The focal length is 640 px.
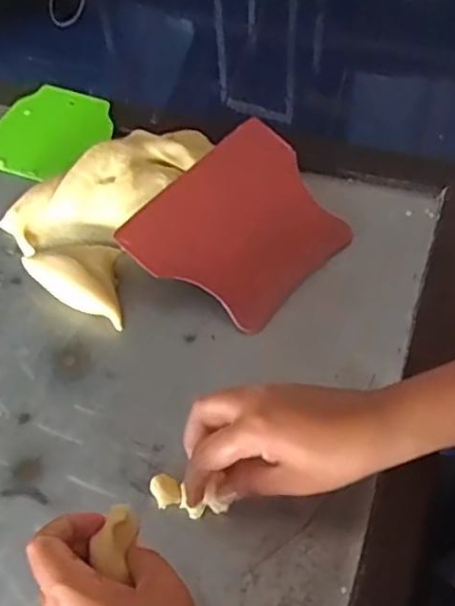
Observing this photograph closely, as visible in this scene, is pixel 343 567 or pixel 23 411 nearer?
pixel 343 567

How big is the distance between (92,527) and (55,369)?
0.17 m

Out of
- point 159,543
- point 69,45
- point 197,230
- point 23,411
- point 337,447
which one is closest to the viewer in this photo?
point 337,447

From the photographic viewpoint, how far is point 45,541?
33.2cm

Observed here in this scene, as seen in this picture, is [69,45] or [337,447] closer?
[337,447]

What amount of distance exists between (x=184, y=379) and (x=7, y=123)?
13.04 inches

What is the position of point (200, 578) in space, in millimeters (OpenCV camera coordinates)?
(-18, 184, 407)

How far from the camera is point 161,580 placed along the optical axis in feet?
1.13

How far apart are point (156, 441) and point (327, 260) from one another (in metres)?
0.21

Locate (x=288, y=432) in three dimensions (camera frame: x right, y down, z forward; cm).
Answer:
(3.6, 7.7, 37.1)

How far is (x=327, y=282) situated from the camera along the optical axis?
1.709 feet

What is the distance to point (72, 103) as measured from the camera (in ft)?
2.20

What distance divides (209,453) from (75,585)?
10.9 cm

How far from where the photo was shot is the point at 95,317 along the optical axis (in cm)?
52.9

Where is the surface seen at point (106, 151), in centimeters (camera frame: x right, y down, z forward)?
(-9.9, -12.2, 56.8)

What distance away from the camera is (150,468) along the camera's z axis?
1.488ft

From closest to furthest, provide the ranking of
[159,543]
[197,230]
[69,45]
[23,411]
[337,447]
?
[337,447] → [159,543] → [23,411] → [197,230] → [69,45]

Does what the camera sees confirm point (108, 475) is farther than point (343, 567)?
Yes

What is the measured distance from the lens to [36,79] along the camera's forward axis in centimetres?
206.6

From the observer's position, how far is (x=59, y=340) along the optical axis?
520mm

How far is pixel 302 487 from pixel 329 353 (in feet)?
0.47

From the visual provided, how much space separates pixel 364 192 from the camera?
1.926 ft

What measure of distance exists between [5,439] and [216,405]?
17.4 cm
